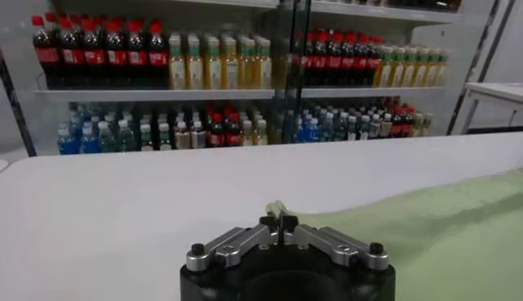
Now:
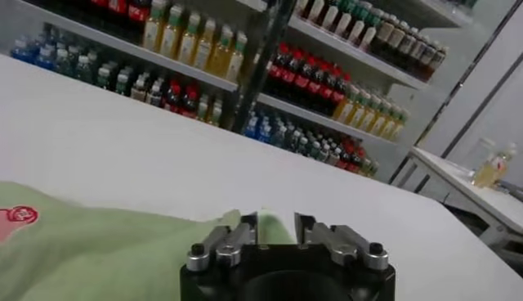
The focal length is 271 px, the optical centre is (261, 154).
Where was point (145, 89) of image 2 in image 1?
[187, 129]
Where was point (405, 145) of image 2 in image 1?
[455, 84]
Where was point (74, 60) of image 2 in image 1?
[114, 127]
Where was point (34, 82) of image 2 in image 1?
[165, 172]
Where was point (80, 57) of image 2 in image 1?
[120, 122]
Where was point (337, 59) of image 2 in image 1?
[353, 25]
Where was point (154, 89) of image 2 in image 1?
[197, 125]
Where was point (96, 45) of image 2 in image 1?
[125, 105]
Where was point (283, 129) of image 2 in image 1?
[330, 115]
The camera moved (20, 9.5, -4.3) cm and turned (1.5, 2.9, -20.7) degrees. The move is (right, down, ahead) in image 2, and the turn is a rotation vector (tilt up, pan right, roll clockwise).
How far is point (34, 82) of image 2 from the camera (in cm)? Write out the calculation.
In image 1: (165, 172)
Lens distortion: small
Without the rotation = (165, 172) rotated by (-1.5, -2.9, 20.7) degrees = (148, 141)
Disparity in x = 148 - 34 = 114 px
Pixels from centre = 148 - 261 = -113 px
Depth = (focal length · move right - pixels from centre · move ahead) / disparity = (271 · 20 - (-113) · (-4.3)) / 114 = (5420 - 485.9) / 114 = 4934.1 / 114 = 43.3 cm
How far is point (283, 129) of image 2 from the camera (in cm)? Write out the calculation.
In image 1: (330, 115)
Lens distortion: small
Without the rotation = (330, 115) rotated by (-1.5, -2.9, 20.7) degrees = (324, 147)
Disparity in x = 324 - 283 = 41 px
Pixels from centre = 324 - 261 = 63 px
Depth = (focal length · move right - pixels from centre · move ahead) / disparity = (271 · 20 - 63 · (-4.3)) / 41 = (5420 - (-270.9)) / 41 = 5690.9 / 41 = 138.8 cm
